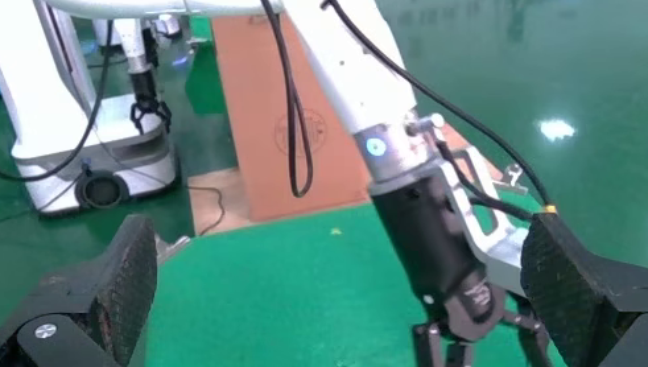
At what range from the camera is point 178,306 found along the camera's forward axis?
0.692m

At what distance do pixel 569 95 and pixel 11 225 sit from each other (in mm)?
1163

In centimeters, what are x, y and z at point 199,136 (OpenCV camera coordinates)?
(-25.7, -9.6, 118.7)

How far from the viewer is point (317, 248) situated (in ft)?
2.577

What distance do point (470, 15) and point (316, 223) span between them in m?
1.094

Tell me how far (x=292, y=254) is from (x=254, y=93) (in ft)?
0.774

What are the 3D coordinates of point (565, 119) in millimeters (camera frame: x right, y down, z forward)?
(466, -123, 1130)

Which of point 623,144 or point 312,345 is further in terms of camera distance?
point 623,144

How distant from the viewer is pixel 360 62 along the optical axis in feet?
1.453

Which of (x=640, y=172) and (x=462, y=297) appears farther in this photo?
(x=640, y=172)

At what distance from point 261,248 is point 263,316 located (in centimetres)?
12.8

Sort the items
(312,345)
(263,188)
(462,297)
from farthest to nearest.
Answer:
(263,188), (312,345), (462,297)

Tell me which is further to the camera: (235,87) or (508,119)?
(508,119)

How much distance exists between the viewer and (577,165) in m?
0.986

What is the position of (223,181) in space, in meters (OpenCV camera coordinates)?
(-0.180, -0.003, 1.028)

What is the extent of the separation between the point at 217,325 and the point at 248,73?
13.87 inches

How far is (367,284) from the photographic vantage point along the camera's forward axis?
723 mm

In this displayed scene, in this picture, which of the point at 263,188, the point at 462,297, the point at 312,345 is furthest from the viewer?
the point at 263,188

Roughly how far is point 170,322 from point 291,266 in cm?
17.1

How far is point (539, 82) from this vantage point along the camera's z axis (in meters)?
1.278

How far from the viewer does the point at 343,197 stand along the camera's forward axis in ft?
2.969

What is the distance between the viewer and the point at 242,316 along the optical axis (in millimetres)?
680

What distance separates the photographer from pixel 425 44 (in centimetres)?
149.4
